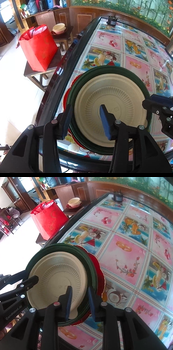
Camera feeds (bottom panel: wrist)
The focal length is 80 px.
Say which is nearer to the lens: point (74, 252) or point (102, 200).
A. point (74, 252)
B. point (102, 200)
A. point (74, 252)

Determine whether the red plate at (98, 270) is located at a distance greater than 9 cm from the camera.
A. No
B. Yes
B. Yes

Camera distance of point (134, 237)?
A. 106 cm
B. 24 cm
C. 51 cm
B. 24 cm

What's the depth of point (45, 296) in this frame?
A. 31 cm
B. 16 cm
B. 16 cm

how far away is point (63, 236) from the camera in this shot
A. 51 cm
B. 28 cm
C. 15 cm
B. 28 cm

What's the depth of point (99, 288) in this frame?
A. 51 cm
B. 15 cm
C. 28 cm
B. 15 cm

